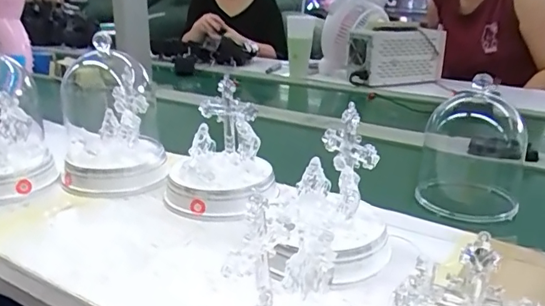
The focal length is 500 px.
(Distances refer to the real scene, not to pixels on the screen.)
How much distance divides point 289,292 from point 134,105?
424mm

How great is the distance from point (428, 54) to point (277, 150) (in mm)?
596

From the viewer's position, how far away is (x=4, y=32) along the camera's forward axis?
37.52 inches

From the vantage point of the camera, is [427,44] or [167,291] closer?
[167,291]

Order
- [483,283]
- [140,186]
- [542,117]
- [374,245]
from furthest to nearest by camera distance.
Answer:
[542,117] > [140,186] > [374,245] > [483,283]

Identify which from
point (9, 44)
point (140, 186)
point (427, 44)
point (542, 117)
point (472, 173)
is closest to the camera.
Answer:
point (140, 186)

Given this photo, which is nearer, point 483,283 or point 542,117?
point 483,283

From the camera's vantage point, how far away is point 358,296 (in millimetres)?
478

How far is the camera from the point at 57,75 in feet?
4.840

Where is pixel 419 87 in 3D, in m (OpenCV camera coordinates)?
(0.418, -0.187, 1.423)

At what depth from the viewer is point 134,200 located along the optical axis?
2.251 ft

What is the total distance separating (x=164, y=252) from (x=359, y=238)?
0.710ft

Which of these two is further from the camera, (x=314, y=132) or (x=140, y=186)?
(x=314, y=132)

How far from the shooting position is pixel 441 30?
1.265m

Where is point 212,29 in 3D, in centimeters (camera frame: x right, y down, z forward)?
(-26.9, -55.3, 223.6)

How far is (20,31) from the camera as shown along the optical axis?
0.965 m

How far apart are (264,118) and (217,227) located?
0.508 metres

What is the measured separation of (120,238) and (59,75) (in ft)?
3.410

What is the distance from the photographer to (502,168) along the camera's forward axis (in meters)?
0.794

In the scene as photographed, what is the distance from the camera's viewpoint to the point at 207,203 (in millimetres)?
622

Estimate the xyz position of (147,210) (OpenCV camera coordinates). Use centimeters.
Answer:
(-16.4, 7.6, 65.5)

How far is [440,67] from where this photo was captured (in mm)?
1423

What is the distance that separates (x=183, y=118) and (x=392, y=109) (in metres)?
0.507
